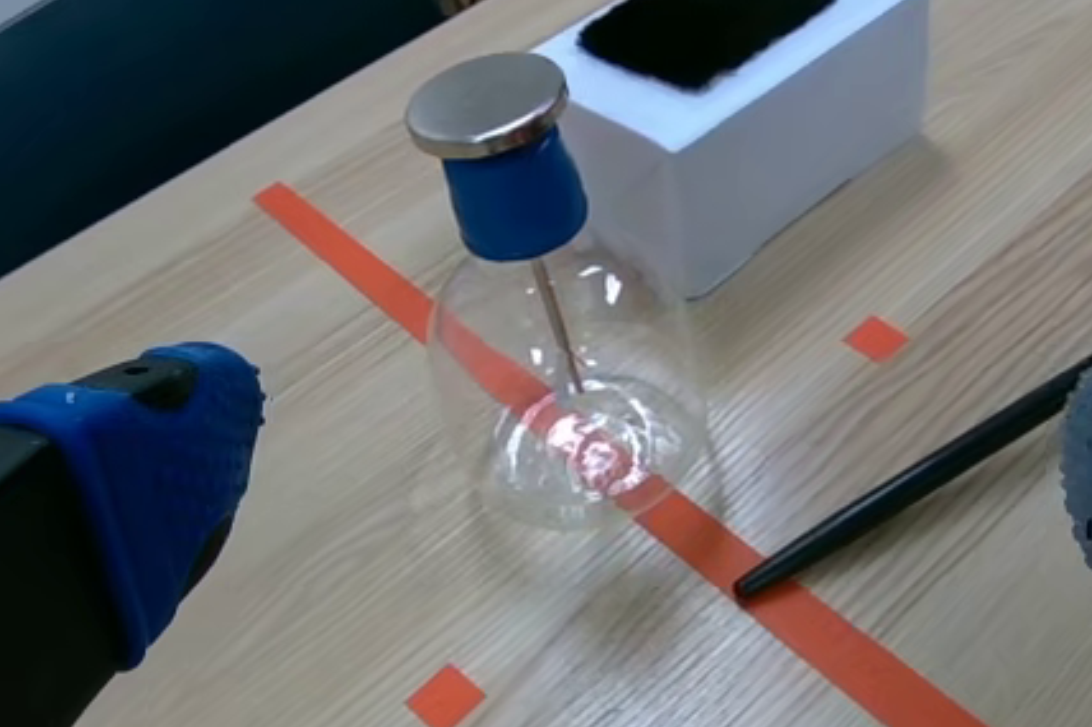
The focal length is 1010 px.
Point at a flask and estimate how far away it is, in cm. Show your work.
Position in the image: (560, 345)
Edges: (501, 55), (594, 523)
Size in pixels = √((594 - 501)² + (523 - 55)²) = 477 px
True size ≈ 16.2 cm
Depth = focal length · true size / size in pixels = 1010 · 16.2 / 477 = 34.3 cm
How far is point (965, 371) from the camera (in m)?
0.382
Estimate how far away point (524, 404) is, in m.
0.332
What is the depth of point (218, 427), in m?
0.106
